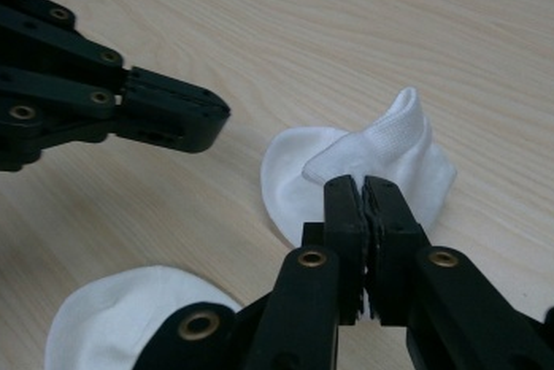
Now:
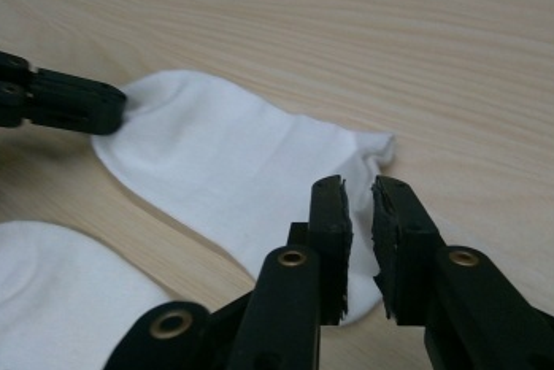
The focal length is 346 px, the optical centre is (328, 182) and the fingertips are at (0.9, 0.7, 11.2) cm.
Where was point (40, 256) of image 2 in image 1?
[178, 306]
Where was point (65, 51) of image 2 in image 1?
[184, 74]
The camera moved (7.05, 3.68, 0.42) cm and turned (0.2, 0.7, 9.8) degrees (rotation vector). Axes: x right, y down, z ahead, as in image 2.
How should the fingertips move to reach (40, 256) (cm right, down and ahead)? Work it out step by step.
Same point in image 1: (178, 306)
Lens distortion: small
Corrected for the turn = (178, 306) rotated by (-0.2, -0.7, -9.8) degrees = (196, 332)
Disparity in x = 196 − 40 = 156 px
Pixels from centre = 196 − 328 = -132 px
Depth = (focal length × move right − pixels from centre × move ahead) ÷ disparity = (346 × 7.05 − (-132) × 0.42) ÷ 156 = (2439.3 − (-55.44)) ÷ 156 = 2494.74 ÷ 156 = 16.0 cm
Right of the camera = (x − centre x) × depth ÷ focal length = (40 − 328) × 16.0 ÷ 346 = -13.3 cm
Down from the camera = (y − centre y) × depth ÷ focal length = (256 − 182) × 16.0 ÷ 346 = 3.4 cm
From the fingertips = (right, down, depth) − fingertips = (-13.3, 3.4, 16.0) − (0.9, 0.7, 11.2) = (-14.2, 2.7, 4.8) cm
Between the fingers? no
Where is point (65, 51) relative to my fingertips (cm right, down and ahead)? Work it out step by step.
Same point in image 1: (184, 74)
Lens distortion: small
Corrected for the turn = (184, 74) rotated by (-0.2, -0.7, -9.8) degrees = (163, 101)
Disparity in x = 163 − 65 = 98 px
Pixels from centre = 163 − 328 = -165 px
Depth = (focal length × move right − pixels from centre × move ahead) ÷ disparity = (346 × 7.05 − (-165) × 0.42) ÷ 98 = (2439.3 − (-69.3)) ÷ 98 = 2508.6 ÷ 98 = 25.6 cm
Right of the camera ≈ -19.6 cm
Down from the camera ≈ -9.8 cm
From the fingertips = (right, down, depth) − fingertips = (-19.6, -9.8, 25.6) − (0.9, 0.7, 11.2) = (-20.5, -10.5, 14.4) cm
Between the fingers? no
